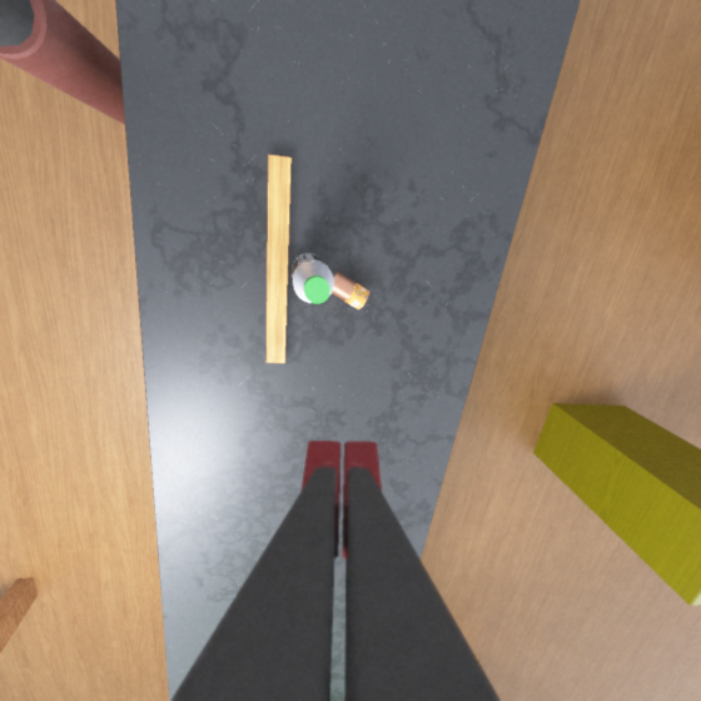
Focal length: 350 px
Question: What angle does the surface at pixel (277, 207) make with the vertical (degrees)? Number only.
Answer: 90

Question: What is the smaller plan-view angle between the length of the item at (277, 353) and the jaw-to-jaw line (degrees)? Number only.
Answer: 86

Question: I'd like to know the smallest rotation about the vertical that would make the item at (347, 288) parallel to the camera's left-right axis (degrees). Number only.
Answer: 33

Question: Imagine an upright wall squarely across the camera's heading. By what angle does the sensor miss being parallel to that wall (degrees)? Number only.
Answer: 66

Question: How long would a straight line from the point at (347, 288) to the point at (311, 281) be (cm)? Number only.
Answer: 14

